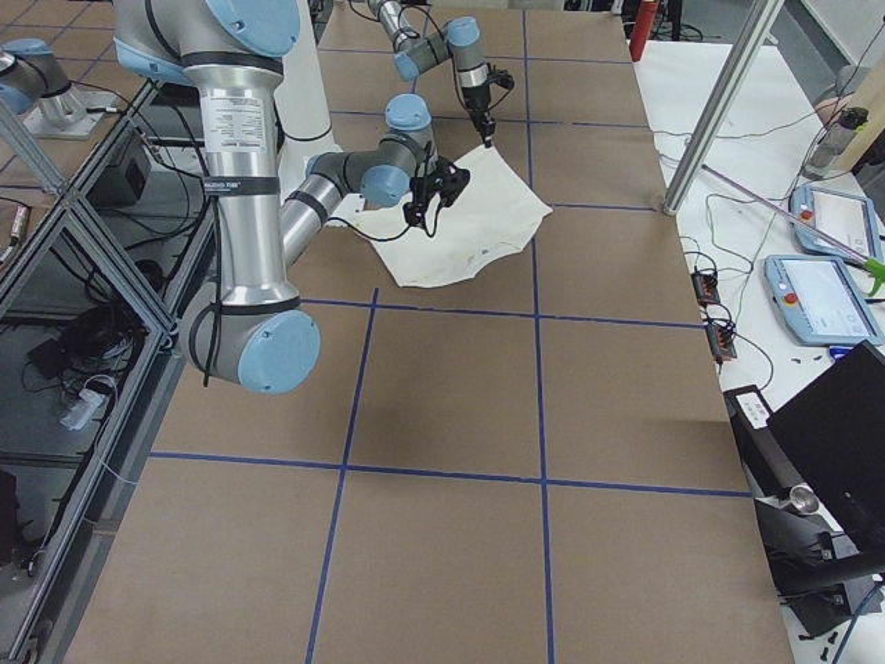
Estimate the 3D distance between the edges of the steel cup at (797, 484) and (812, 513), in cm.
6.6
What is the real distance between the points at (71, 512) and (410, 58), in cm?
176.3
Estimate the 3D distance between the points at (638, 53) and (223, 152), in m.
2.050
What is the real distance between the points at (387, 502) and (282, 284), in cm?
50.9
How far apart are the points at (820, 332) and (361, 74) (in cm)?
165.7
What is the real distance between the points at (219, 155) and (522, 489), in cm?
77.6
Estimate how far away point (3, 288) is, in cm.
135.3
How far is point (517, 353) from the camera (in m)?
1.178
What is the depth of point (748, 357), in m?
1.292
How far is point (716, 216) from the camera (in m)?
1.583
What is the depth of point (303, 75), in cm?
114.9
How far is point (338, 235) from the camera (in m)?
1.391
